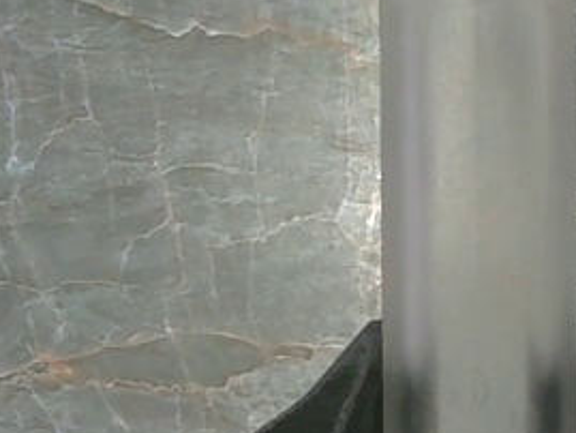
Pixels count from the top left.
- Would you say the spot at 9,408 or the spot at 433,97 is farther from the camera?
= spot at 9,408
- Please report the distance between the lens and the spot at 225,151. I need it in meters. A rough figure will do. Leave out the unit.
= 0.22
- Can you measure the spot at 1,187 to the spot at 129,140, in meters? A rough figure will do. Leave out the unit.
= 0.04
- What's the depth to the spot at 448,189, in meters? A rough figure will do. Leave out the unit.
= 0.12
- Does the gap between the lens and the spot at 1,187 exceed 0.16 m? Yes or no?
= Yes
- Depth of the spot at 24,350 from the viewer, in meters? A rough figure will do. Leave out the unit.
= 0.26
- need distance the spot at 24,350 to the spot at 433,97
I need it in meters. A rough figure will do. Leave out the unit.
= 0.18
